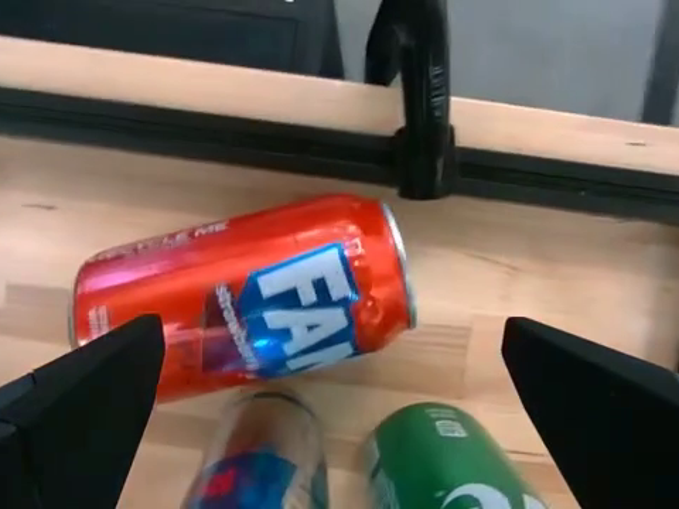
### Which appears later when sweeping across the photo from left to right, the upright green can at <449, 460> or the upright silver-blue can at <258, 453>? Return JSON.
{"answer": "the upright green can"}

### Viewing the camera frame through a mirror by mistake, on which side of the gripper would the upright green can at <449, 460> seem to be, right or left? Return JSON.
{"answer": "left"}

